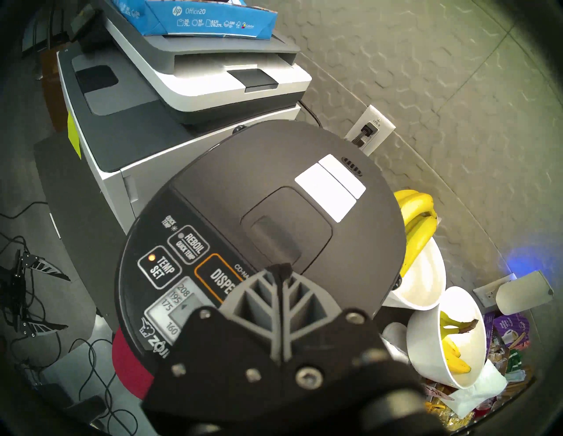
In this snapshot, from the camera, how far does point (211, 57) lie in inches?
11.56

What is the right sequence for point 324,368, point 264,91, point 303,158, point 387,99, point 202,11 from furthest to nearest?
point 387,99 → point 264,91 → point 202,11 → point 303,158 → point 324,368

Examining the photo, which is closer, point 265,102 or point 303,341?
point 303,341

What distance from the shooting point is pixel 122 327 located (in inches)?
4.02

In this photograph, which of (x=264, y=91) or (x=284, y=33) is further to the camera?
(x=284, y=33)

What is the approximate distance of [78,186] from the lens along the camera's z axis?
41.1 cm

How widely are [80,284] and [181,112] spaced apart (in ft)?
4.073

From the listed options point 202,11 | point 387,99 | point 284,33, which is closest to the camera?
point 202,11

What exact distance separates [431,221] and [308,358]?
435 mm

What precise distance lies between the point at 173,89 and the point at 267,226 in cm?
20.5

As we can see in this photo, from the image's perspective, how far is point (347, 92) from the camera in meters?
0.457

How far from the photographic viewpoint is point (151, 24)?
206 mm

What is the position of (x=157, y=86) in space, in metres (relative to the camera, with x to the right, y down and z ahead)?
(-0.151, -0.159, 0.243)

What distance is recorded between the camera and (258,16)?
0.952 ft

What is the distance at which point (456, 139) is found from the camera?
1.183ft

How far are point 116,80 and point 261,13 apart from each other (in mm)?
264

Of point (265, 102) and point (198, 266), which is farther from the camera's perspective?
point (265, 102)

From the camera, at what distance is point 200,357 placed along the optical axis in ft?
0.186

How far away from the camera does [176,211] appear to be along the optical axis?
0.456 feet

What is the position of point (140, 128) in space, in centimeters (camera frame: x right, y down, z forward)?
(-19.3, -11.9, 27.7)

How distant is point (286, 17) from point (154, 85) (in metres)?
0.408

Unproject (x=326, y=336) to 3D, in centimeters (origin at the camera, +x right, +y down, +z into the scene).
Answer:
(1.5, 3.9, 6.5)

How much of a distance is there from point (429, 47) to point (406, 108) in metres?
0.124
